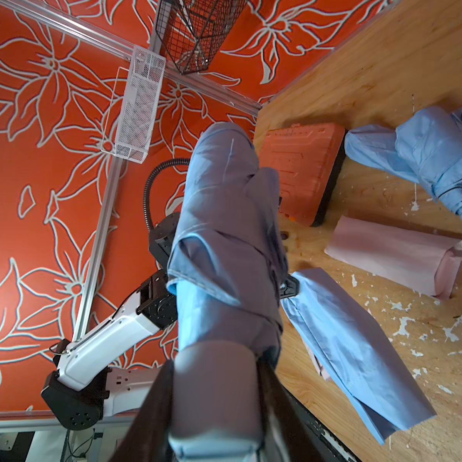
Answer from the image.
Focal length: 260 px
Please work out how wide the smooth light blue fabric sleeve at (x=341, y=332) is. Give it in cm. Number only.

7.0

